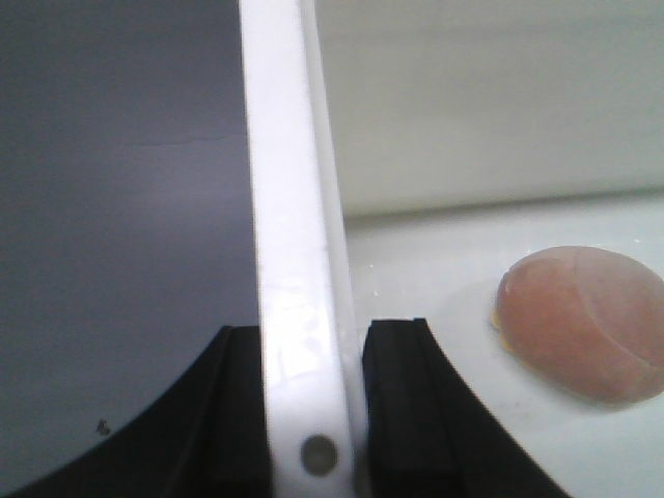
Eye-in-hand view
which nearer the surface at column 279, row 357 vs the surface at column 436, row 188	The surface at column 279, row 357.
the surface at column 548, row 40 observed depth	8 inches.
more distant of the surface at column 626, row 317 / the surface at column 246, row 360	The surface at column 626, row 317.
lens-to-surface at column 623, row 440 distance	11 inches.
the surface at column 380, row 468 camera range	3 inches.
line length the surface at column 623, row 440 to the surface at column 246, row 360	11 inches.
